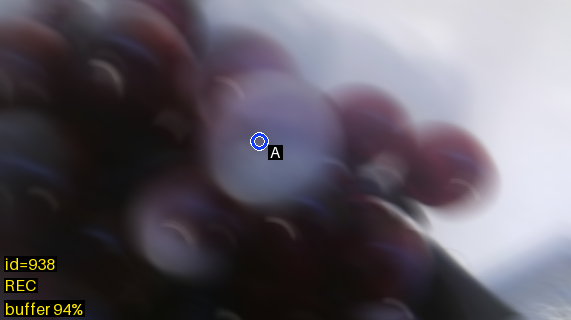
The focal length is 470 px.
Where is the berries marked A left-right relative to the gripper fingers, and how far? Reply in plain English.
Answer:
Probably 1.0 centimeters to the left.
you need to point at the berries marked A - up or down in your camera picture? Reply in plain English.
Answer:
Up, toward the berries marked A.
